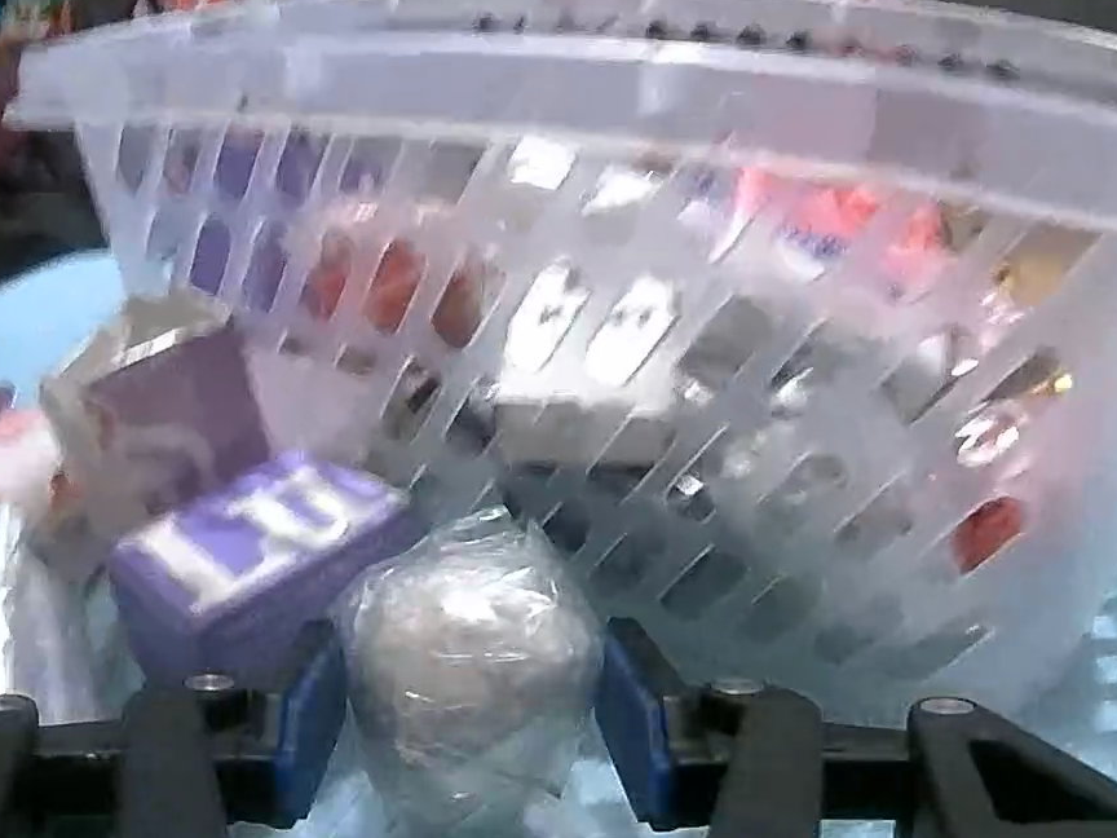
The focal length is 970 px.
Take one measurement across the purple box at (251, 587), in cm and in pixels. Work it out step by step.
Physical size ≈ 6.4 cm
Endpoints: (132, 650), (410, 506)
Size in the image = √((410 − 132)² + (650 − 506)²) = 313 px
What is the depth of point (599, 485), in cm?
18.8
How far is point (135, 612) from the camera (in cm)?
17.9
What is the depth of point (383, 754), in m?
0.128
